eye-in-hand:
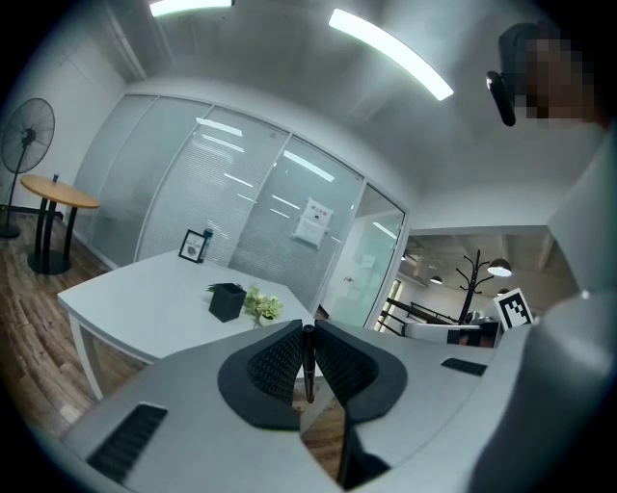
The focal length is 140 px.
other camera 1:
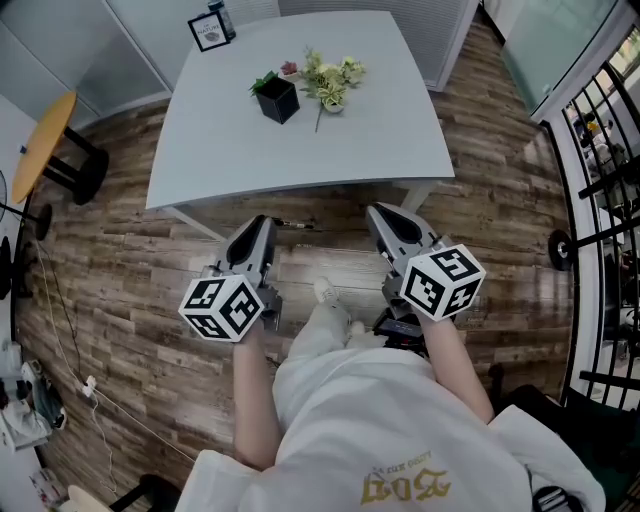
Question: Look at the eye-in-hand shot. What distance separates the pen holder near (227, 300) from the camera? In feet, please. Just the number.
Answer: 1.5

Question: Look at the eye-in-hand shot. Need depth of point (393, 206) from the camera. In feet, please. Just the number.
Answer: 6.8

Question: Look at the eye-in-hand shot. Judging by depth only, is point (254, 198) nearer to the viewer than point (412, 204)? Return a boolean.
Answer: True

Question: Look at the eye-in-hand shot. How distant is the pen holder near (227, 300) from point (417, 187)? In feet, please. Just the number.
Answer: 10.1

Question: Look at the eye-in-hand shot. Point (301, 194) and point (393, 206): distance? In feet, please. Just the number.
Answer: 5.0

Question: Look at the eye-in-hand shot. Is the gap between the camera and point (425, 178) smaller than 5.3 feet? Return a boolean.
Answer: False

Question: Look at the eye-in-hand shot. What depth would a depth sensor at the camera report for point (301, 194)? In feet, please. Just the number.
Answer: 5.1

